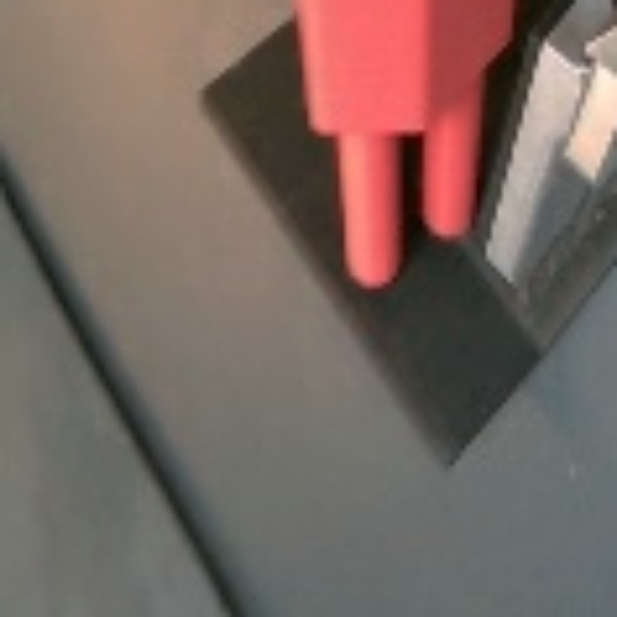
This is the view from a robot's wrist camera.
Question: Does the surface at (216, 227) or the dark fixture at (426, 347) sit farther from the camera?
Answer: That's the surface at (216, 227).

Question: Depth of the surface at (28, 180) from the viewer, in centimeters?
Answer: 37.2 centimeters or so.

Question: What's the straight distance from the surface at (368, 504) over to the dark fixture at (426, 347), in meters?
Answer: 0.069 meters or so.

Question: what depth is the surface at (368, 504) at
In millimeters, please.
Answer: Close to 299 millimeters.

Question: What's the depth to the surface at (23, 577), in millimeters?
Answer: Looks like 329 millimeters.

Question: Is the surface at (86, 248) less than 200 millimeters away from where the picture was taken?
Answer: no

